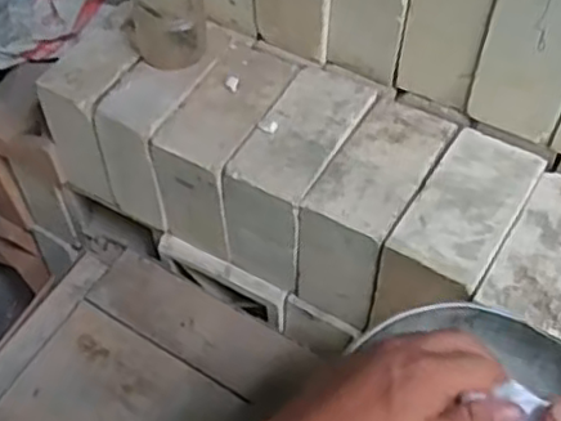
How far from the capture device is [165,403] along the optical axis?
960 mm

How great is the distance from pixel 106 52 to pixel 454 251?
52.1 centimetres

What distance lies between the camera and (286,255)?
3.163 feet

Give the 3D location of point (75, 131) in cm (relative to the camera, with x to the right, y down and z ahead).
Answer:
(-27.3, -10.5, 101.4)

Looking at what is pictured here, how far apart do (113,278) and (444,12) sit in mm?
565

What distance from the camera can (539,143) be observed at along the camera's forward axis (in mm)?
916

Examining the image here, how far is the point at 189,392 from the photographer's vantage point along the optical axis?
96.2 cm

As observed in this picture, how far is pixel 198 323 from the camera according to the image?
3.423 ft

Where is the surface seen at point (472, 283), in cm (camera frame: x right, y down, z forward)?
(19.3, 7.4, 80.4)

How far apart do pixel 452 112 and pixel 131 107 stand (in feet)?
1.29

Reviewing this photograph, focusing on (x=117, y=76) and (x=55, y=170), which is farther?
(x=55, y=170)

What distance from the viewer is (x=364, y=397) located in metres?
0.42

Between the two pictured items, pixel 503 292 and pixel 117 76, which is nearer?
pixel 503 292

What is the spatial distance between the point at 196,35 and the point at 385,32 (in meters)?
0.24

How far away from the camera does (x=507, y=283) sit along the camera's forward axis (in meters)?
0.81

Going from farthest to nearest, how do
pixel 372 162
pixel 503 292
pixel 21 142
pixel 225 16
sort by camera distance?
pixel 21 142
pixel 225 16
pixel 372 162
pixel 503 292

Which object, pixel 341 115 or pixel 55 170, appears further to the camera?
pixel 55 170

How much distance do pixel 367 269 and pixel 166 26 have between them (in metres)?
0.40

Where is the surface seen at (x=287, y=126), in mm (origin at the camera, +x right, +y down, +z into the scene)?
(8, -101, 941)

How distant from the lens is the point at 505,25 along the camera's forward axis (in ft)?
2.74

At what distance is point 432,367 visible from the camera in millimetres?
441

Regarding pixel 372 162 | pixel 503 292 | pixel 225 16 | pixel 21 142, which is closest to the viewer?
pixel 503 292

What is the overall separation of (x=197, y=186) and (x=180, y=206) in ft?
0.23
